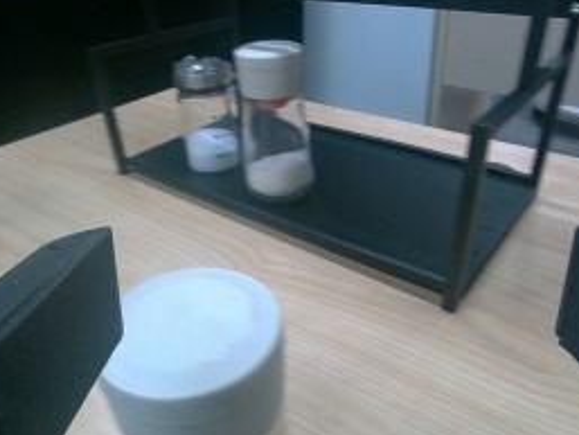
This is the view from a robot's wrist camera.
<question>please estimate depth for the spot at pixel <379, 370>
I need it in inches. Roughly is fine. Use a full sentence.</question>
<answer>The estimated depth of the spot at pixel <379, 370> from the camera is 13 inches.</answer>
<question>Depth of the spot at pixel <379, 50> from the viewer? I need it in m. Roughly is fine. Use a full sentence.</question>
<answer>The depth of the spot at pixel <379, 50> is 1.91 meters.</answer>
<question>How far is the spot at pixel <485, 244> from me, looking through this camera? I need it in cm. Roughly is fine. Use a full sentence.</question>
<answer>The spot at pixel <485, 244> appears at a camera distance of 43 centimeters.</answer>
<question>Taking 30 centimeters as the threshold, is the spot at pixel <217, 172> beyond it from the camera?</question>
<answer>yes</answer>
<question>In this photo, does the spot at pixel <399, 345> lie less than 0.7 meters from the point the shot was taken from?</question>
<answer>yes</answer>
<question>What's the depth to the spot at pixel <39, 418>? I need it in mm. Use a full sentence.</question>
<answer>From the viewpoint of this photo, the spot at pixel <39, 418> is 70 millimeters away.</answer>
